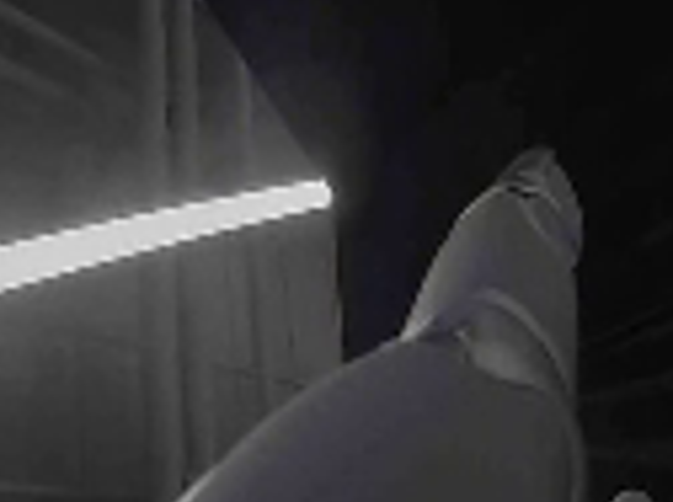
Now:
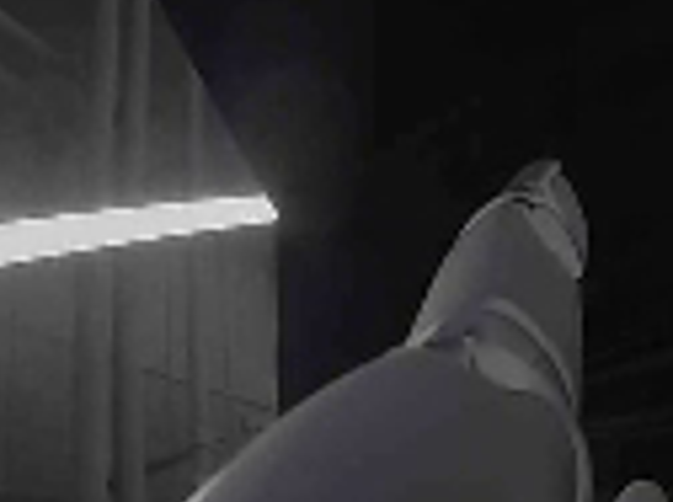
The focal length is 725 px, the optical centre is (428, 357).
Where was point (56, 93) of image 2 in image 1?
[107, 101]
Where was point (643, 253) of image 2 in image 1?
out of view
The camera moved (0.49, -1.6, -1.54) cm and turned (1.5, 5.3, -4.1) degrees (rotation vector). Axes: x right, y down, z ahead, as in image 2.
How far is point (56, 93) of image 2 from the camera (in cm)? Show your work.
Match in image 1: (107, 101)
Lens distortion: too large to triangulate
Depth: about 293.2 cm
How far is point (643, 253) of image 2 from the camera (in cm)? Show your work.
Match in image 1: out of view, so can't triangulate
Depth: about 135.6 cm
